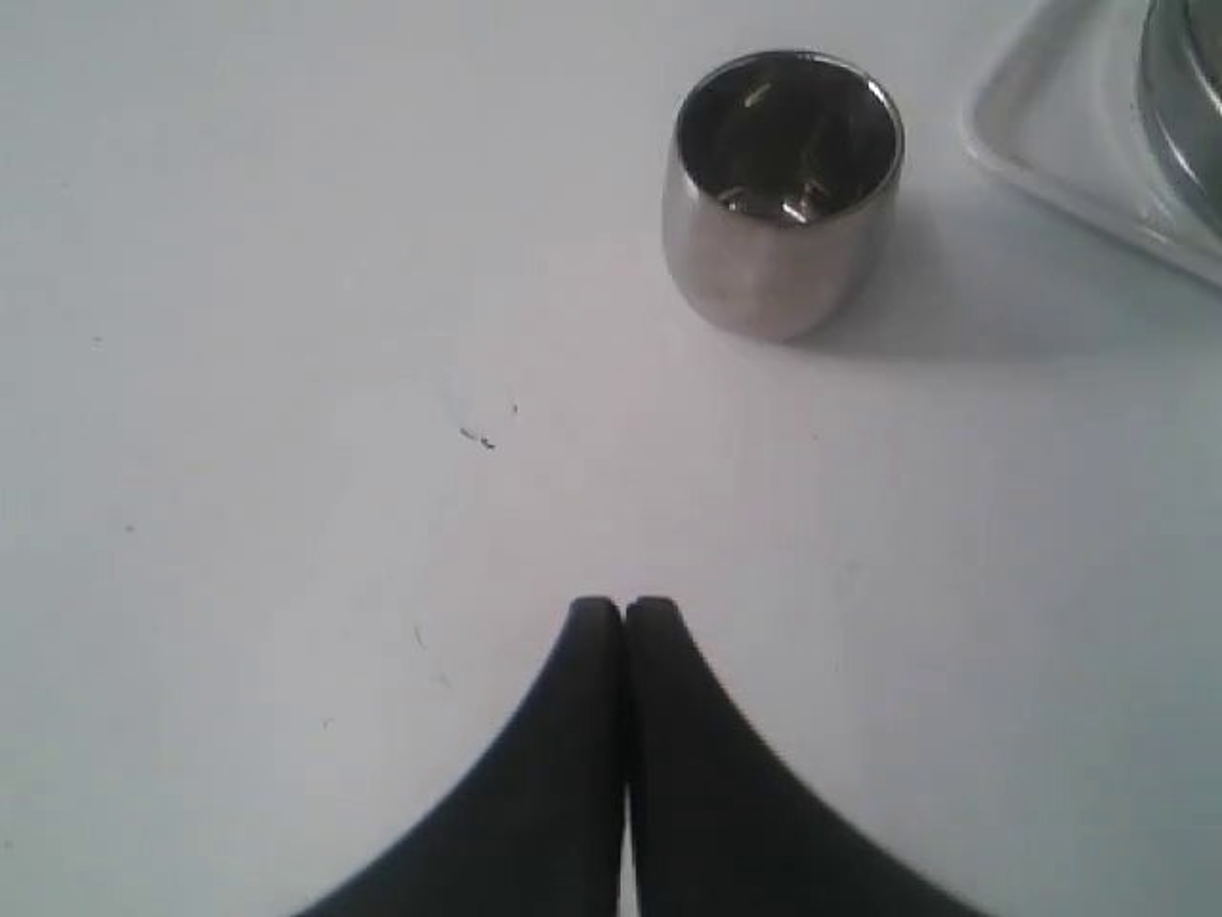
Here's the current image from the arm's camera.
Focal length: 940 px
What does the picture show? A shiny metal cup stands on a white surface, with dark gripper fingers at the bottom and part of a pale tray holding a metal object at the top right.
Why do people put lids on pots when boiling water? A lid traps heat, so the water boils sooner.
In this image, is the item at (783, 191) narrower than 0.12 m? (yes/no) yes
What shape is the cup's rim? The cup's rim is round.
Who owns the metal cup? Can't tell from the photo.
